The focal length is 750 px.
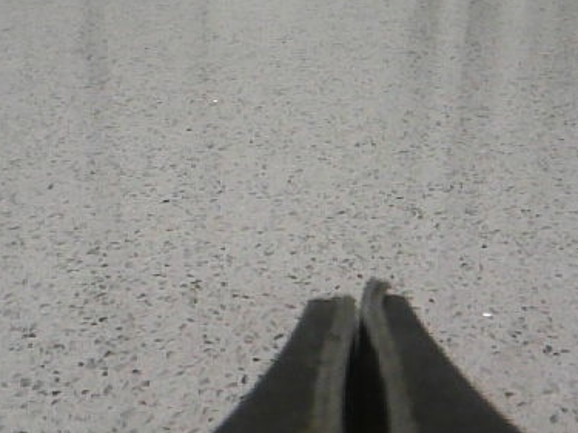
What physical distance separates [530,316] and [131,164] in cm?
17.7

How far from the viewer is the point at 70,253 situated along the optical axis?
26.7cm

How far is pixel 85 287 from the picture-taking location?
25.0 cm

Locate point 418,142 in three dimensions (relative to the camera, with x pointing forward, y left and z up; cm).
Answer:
(33.3, -5.8, 3.3)

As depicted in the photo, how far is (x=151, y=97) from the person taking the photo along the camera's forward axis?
1.265ft

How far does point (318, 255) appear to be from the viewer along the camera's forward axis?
259 mm

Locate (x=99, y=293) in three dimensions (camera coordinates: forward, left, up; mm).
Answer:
(247, 59, -24)

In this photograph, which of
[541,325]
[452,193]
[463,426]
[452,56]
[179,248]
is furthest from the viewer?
[452,56]

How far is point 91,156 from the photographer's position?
1.086ft

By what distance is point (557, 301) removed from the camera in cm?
23.2

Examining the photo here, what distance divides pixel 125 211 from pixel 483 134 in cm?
16.0

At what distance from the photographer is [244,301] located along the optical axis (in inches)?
9.43

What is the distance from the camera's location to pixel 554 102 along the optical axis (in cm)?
36.5

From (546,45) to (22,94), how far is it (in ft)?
0.970

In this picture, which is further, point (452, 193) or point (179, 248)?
point (452, 193)

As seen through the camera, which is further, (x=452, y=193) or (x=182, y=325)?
(x=452, y=193)

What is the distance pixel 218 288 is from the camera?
0.246 metres

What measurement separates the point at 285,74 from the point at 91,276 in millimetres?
192

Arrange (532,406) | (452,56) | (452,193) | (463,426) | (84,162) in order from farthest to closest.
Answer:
(452,56), (84,162), (452,193), (532,406), (463,426)

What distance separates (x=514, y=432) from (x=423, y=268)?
17.2 cm

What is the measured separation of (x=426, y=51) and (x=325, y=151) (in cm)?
14.6

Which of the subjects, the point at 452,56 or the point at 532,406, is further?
the point at 452,56

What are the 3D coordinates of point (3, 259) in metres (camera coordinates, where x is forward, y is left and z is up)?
(0.265, 0.095, -0.014)
